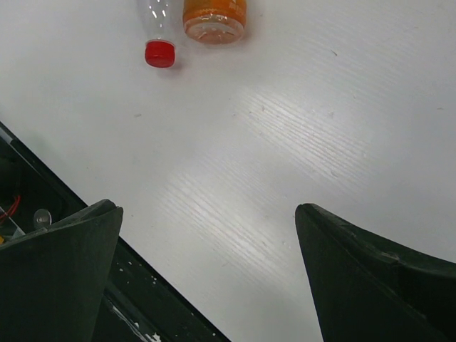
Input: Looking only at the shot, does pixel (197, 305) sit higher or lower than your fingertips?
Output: lower
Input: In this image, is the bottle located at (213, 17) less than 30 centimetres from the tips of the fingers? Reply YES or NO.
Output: YES
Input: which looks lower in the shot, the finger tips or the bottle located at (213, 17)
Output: the finger tips
